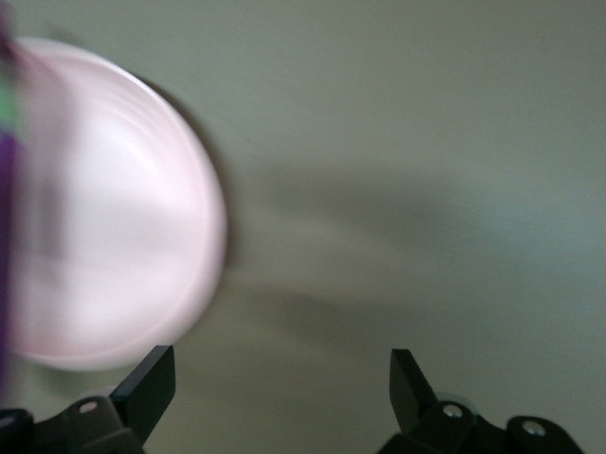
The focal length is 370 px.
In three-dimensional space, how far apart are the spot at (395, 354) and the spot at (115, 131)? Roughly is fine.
8 inches
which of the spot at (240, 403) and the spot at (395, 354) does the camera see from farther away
the spot at (240, 403)
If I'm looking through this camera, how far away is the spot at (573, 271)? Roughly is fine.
10 inches
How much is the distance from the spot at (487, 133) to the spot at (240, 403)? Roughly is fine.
10 inches
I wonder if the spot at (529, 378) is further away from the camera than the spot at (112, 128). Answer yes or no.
yes
